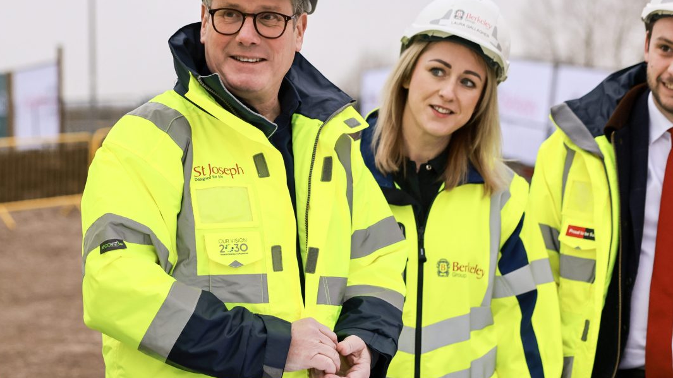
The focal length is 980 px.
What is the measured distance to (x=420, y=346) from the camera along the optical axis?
3.40m

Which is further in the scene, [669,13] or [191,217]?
[669,13]

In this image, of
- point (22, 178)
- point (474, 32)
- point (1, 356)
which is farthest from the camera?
point (22, 178)

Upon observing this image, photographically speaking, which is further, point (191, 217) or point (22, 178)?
point (22, 178)

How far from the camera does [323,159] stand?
9.37 feet

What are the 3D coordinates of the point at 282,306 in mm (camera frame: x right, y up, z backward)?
(-151, -324, -2695)

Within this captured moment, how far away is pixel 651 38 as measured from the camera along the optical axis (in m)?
4.23

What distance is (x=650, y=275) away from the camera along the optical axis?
402 cm

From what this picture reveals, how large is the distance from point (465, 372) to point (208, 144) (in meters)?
1.30

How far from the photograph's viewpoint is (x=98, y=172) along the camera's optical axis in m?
2.65

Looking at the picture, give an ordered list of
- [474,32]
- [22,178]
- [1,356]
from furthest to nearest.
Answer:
[22,178], [1,356], [474,32]

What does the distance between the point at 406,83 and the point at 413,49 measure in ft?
0.45

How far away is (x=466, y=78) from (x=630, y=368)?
1.35 m

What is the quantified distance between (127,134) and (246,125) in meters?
0.33

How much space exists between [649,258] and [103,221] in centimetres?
240

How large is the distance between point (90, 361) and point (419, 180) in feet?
19.1

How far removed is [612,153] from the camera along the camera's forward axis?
161 inches

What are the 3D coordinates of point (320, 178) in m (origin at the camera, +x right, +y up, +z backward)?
(-0.05, 0.03, -2.84)

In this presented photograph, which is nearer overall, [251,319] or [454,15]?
[251,319]

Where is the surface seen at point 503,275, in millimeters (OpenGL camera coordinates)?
(608, -316, -3622)

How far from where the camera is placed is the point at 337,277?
2.79m

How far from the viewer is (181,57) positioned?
2785mm

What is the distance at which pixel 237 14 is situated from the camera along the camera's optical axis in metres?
2.85
